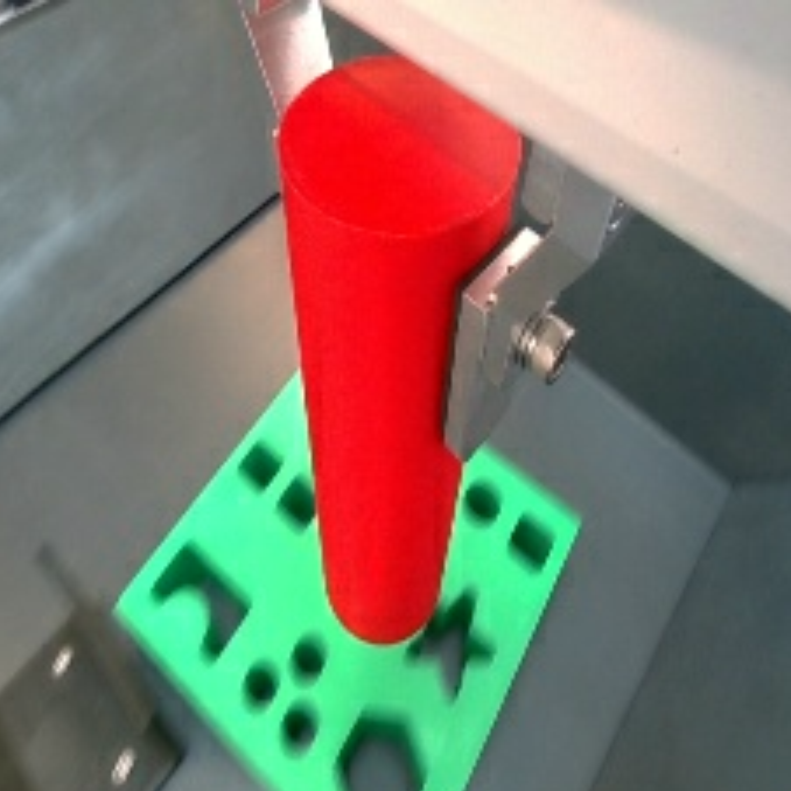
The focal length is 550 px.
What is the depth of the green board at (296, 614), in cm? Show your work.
Real size ≈ 23.8 cm
Edges: (156, 552), (499, 704)
Apparent size = √((499 - 156)² + (704 - 552)²) = 375 px
Depth = focal length · real size / apparent size = 550 · 23.8 / 375 = 34.9 cm
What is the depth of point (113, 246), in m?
0.520
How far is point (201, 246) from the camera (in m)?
0.563
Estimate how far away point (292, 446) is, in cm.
41.2
